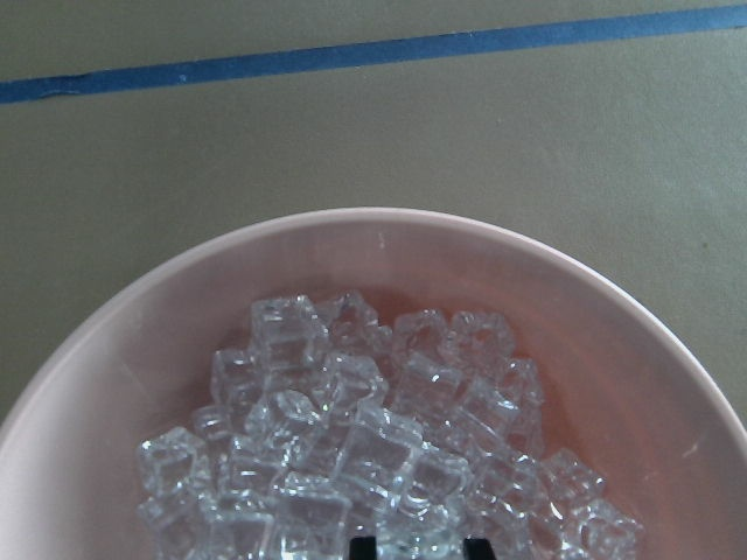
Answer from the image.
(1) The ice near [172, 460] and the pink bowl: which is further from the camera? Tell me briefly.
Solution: The more distant is the ice.
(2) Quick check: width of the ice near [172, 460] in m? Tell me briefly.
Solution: Best guess: 0.023 m.
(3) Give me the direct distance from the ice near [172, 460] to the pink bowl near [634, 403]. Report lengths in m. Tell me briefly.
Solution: They're about 0.150 m apart.
